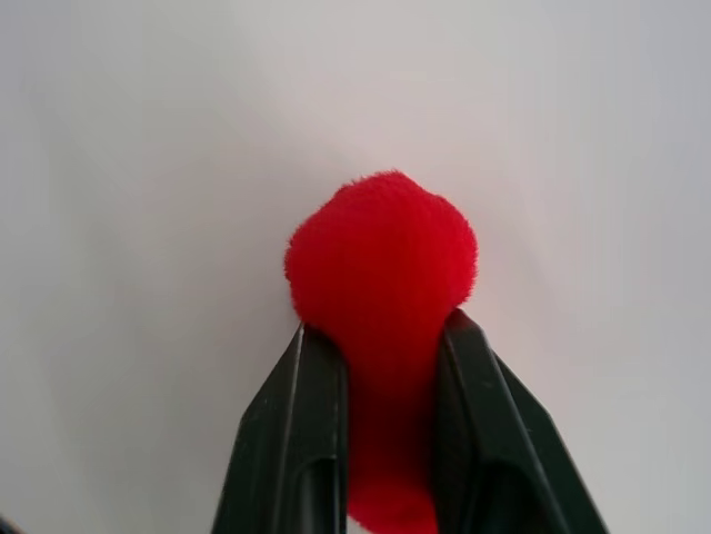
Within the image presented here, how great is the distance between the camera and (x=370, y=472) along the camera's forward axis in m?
0.072

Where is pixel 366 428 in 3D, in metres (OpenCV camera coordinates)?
(0.003, 0.027, 0.071)

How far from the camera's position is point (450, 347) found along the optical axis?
0.228 ft

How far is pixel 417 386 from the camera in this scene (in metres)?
0.070

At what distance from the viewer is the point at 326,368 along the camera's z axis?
0.219 ft

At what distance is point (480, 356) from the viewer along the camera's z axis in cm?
6.8

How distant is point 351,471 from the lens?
72mm

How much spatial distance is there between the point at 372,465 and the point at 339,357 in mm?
19

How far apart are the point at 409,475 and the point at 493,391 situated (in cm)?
2.2

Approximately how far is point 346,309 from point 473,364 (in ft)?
0.070

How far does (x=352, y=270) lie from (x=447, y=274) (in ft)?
0.052

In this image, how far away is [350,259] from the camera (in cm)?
7.2

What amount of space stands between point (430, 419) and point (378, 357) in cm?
1.4

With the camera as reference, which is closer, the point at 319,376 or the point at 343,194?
the point at 319,376

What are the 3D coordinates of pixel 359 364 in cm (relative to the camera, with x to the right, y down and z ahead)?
(0.2, 1.6, 7.0)

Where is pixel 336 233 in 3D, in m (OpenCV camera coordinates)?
(-0.002, -0.005, 0.076)

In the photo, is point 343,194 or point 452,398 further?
point 343,194

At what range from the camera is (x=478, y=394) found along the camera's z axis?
0.061m

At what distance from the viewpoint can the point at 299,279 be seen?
7.9 centimetres
